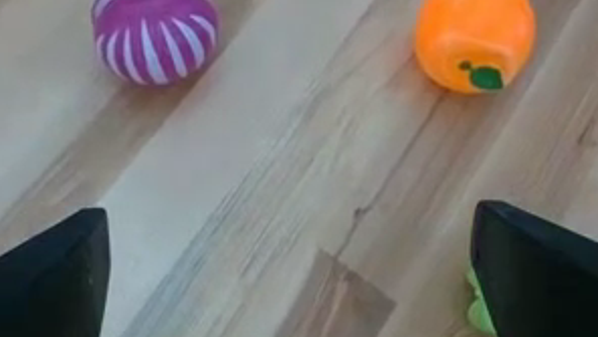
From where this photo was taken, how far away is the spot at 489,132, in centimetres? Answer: 32.5 cm.
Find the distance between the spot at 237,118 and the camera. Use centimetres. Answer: 30.6 cm.
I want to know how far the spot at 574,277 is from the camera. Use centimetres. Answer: 8.4 cm.
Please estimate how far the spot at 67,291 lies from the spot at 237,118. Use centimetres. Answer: 22.6 cm.
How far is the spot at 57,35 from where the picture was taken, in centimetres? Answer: 30.4 cm.
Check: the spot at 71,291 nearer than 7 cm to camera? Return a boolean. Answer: False
